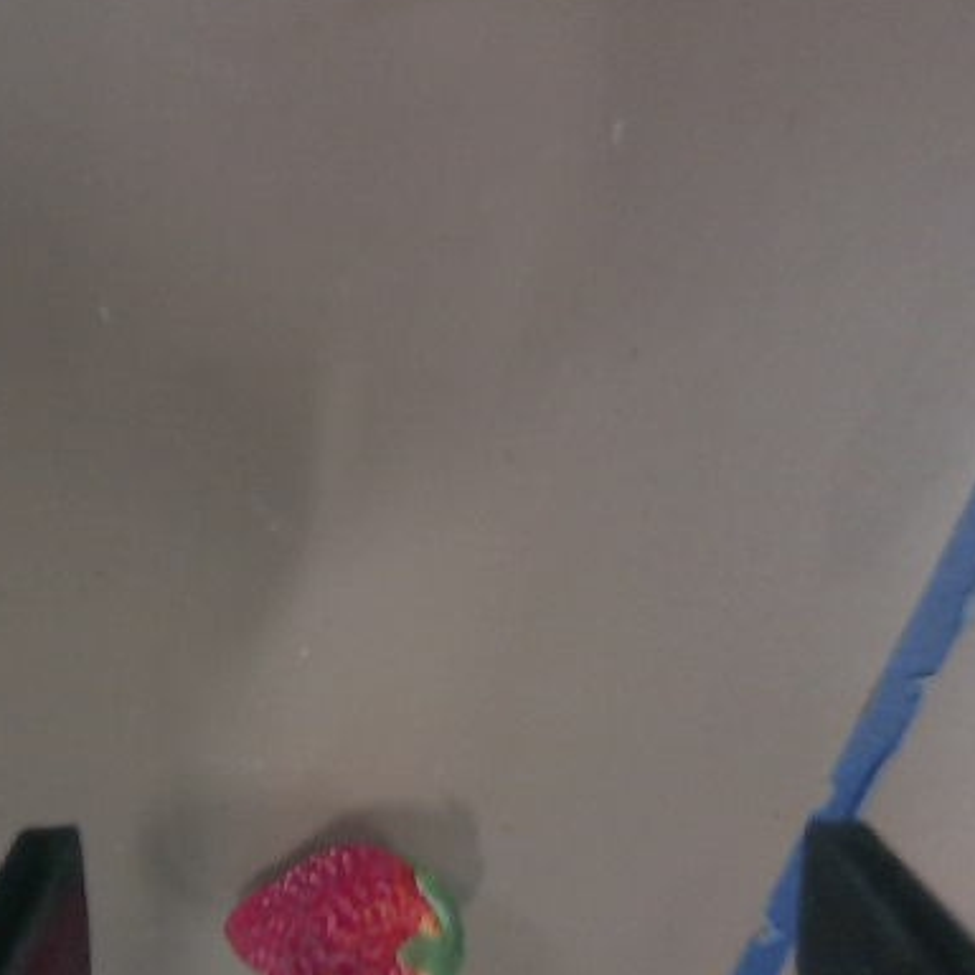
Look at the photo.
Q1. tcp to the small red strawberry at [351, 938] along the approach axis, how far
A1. Roughly 38mm.

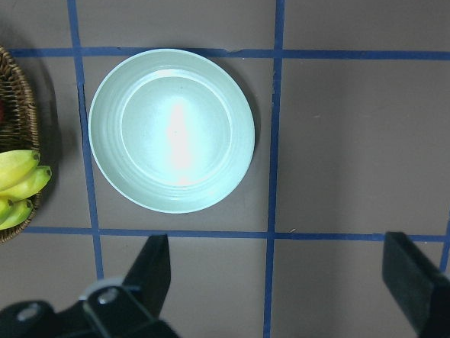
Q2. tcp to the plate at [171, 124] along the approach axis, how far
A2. Roughly 286mm.

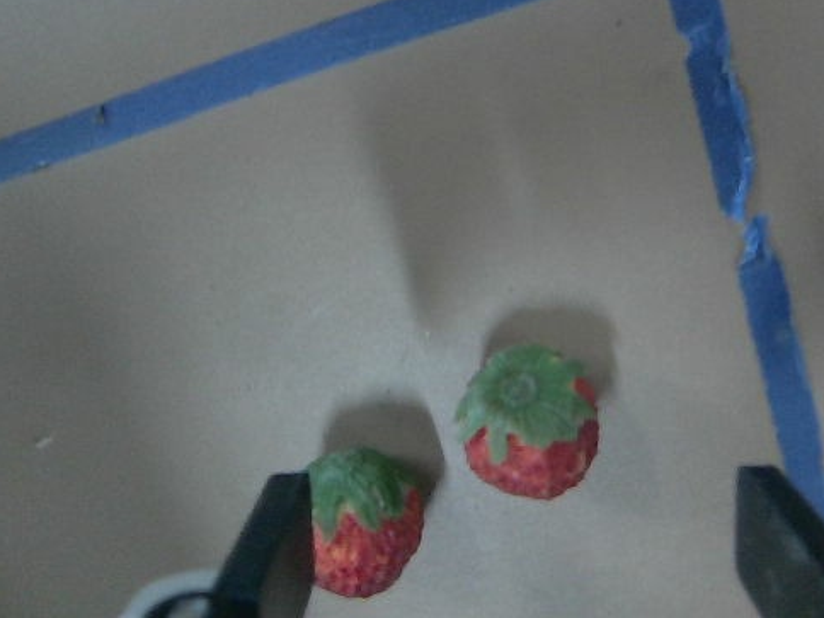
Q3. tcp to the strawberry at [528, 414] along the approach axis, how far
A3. Roughly 10mm.

